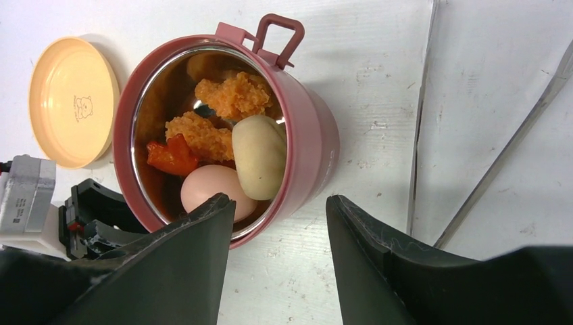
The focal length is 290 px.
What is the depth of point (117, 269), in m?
0.051
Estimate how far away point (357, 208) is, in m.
0.118
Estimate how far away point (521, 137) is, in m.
0.257
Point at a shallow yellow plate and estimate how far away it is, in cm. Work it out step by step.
Position in the image: (74, 89)
Edges: (61, 165), (83, 40)
Span in pixels = √((83 - 61)² + (165 - 40)²) = 127 px
Real span ≈ 20.0 cm
Depth = focal length × real span / span in pixels = 290 × 20.0 / 127 = 45.7 cm
